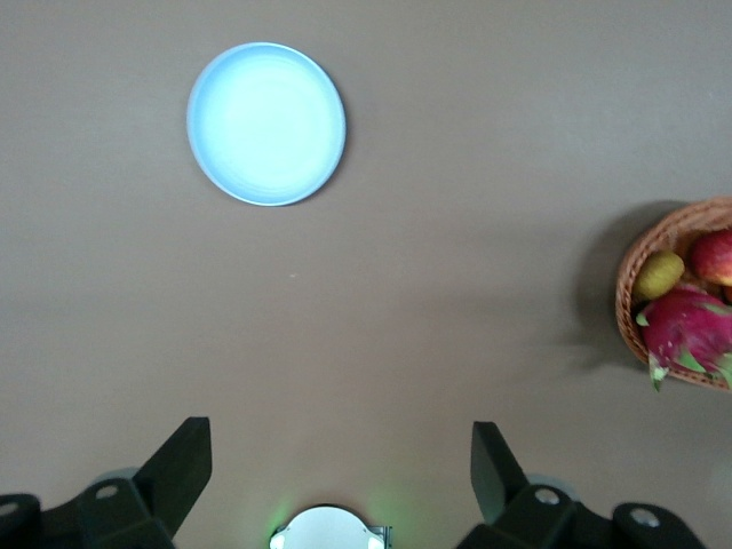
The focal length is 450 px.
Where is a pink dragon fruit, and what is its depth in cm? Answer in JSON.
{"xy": [684, 325], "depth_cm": 52.4}
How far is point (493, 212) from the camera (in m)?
0.610
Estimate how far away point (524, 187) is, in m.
0.602
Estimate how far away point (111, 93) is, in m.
0.577
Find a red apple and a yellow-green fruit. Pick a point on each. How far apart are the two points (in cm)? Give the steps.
Red apple: at (710, 256), depth ~ 55.8 cm
Yellow-green fruit: at (661, 269), depth ~ 55.8 cm
Gap across the image ~ 6.5 cm
Depth gap = 55.8 - 55.8 = 0.0 cm
Straight-line distance = sqrt(gap across the image**2 + depth gap**2) = sqrt(6.5**2 + 0.0**2) = 6.5 cm
